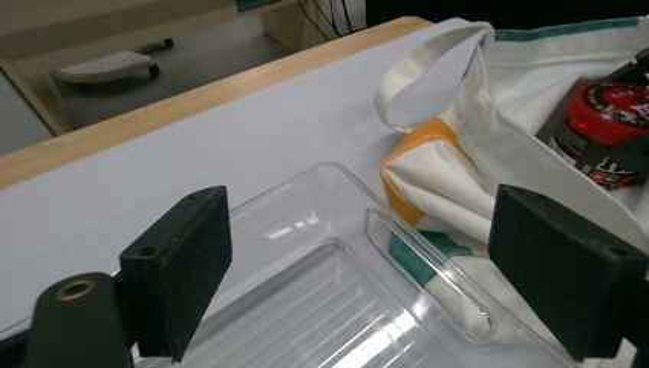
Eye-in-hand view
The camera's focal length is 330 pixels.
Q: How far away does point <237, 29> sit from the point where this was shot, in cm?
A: About 207.6cm from the camera.
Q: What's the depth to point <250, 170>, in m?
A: Approximately 0.310m.
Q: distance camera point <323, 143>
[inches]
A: Estimated at 13.1in.
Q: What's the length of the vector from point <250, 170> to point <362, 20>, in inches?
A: Roughly 68.2in in a straight line.
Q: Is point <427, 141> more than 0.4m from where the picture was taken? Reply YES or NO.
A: NO
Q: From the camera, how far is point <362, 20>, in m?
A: Looks like 1.787m.
